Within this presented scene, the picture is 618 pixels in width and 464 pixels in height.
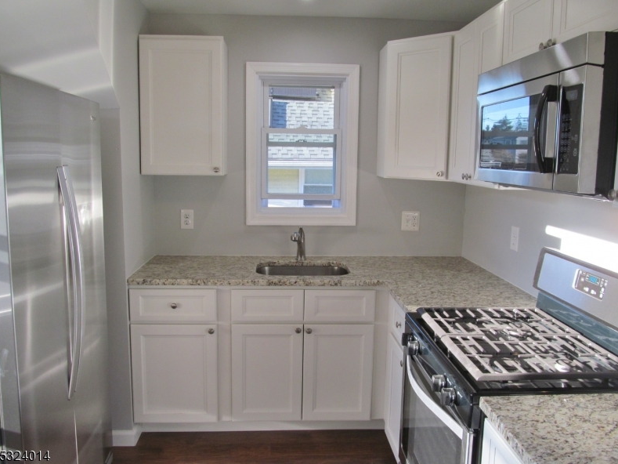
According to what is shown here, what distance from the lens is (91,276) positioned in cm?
217

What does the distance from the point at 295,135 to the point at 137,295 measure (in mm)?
1337

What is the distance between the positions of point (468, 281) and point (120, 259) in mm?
1740

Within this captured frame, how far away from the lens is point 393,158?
9.26ft

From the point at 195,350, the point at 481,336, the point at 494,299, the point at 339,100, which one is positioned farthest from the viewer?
the point at 339,100

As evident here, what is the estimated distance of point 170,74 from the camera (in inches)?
107

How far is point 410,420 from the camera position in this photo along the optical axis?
6.75ft

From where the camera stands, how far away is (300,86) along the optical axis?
312 cm

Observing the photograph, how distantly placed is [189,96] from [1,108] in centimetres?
131

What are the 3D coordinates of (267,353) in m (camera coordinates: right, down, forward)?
(-0.22, 0.63, 2.66)

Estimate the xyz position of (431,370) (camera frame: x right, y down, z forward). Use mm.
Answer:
(414, 468, 1731)

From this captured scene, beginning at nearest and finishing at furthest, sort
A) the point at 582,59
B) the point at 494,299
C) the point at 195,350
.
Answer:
the point at 582,59, the point at 494,299, the point at 195,350

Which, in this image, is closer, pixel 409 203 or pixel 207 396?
pixel 207 396

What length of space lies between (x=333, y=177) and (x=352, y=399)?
4.36ft

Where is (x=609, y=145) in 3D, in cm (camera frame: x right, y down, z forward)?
(82, -23, 139)

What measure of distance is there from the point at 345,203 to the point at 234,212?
681 millimetres

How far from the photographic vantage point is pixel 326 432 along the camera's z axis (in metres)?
2.80

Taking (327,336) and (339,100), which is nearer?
(327,336)

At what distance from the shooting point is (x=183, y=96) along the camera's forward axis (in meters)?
2.74

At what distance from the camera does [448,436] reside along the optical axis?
5.16 ft

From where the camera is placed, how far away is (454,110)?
2558 mm

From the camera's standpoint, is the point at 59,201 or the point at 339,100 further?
the point at 339,100

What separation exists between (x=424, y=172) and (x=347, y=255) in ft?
2.49
